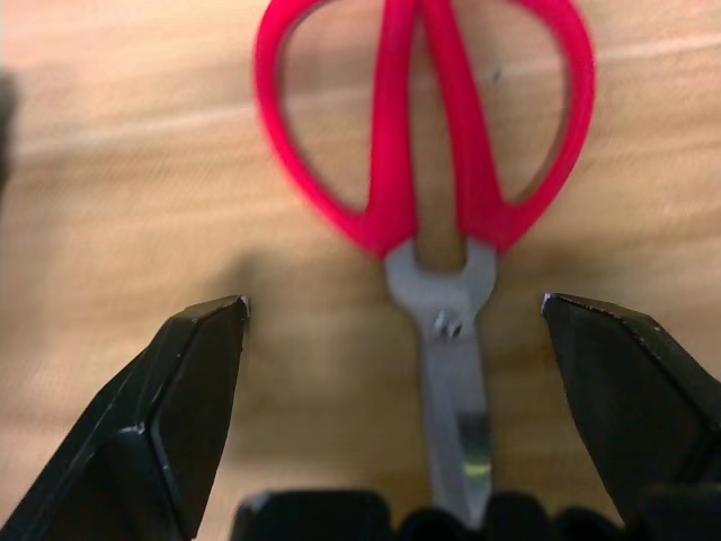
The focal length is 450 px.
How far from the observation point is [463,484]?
9.2 centimetres

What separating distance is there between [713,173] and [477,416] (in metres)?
0.087

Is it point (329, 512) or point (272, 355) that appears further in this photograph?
point (272, 355)

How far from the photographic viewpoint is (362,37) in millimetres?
124

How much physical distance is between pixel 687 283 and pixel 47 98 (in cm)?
18.0

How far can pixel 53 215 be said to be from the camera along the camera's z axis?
0.395 feet

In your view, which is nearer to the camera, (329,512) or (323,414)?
(329,512)

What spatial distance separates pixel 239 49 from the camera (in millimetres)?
128

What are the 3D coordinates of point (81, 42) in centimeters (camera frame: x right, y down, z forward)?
(-8.2, -6.8, 13.0)

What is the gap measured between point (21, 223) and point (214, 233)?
5.5 cm

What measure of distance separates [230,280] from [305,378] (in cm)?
3.2

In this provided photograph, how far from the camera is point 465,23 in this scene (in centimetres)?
12.2

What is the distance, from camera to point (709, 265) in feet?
0.350

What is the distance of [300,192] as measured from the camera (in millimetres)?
113

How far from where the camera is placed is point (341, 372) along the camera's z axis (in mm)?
106

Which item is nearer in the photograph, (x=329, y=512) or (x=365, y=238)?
(x=329, y=512)

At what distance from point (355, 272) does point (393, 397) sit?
32 millimetres

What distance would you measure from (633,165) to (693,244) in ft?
0.079

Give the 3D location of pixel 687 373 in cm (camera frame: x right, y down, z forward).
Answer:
(5.0, 1.5, 6.7)

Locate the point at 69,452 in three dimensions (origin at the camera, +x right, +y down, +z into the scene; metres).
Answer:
(-0.038, 0.024, 0.058)

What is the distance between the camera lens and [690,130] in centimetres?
11.3
